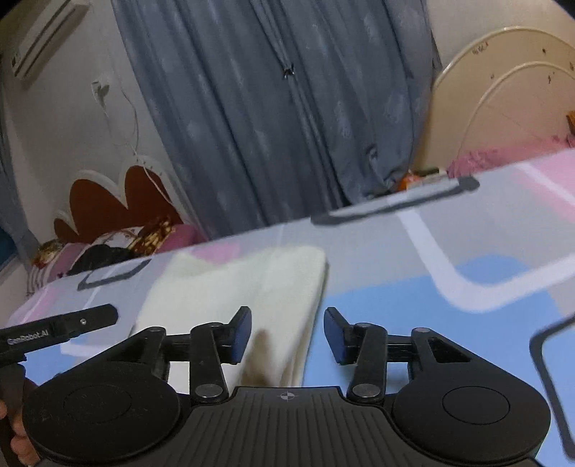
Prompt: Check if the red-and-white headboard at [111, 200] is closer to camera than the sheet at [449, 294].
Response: no

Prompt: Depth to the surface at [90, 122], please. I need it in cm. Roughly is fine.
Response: About 116 cm.

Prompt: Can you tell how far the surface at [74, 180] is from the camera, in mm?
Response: I'd say 1347 mm.

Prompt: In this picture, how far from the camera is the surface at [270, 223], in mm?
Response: Somewhere near 1310 mm.

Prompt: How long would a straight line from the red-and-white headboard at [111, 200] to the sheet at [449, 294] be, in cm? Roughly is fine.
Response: About 174 cm, straight-line.

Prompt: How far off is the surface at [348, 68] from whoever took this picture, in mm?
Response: Estimated at 848 mm.

